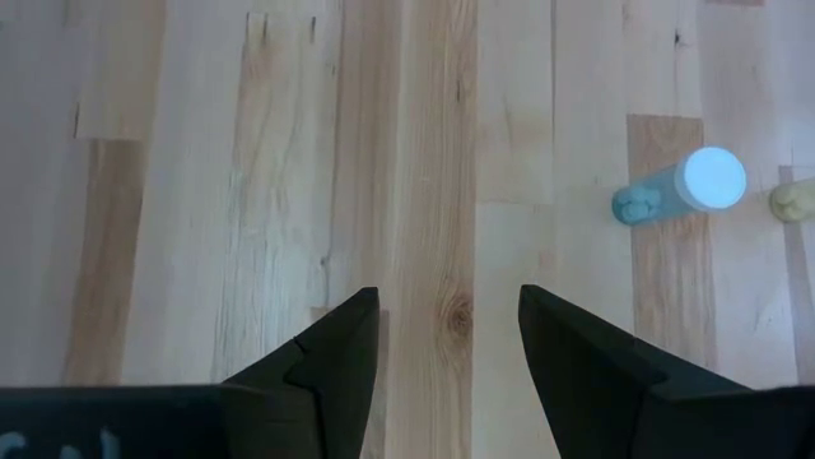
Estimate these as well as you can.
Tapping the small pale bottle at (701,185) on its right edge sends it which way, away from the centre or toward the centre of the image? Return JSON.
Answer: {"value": "toward the centre"}
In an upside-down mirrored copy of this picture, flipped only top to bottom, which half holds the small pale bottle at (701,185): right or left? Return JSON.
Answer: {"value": "right"}
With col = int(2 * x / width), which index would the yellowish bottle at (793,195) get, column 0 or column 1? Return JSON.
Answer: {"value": "column 1"}
